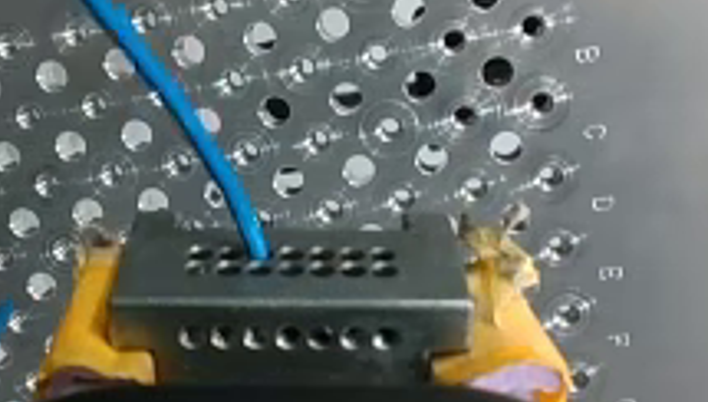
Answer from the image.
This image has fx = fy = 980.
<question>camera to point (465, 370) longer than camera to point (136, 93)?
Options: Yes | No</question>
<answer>No</answer>
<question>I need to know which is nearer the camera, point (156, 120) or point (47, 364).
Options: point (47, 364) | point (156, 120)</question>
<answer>point (47, 364)</answer>
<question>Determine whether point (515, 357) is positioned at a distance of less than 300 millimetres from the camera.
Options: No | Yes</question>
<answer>Yes</answer>
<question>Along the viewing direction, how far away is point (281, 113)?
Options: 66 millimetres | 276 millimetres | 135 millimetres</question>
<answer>276 millimetres</answer>
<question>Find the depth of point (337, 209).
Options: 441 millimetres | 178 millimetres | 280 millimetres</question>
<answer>280 millimetres</answer>
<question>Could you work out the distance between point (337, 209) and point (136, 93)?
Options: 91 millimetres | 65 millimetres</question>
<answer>65 millimetres</answer>
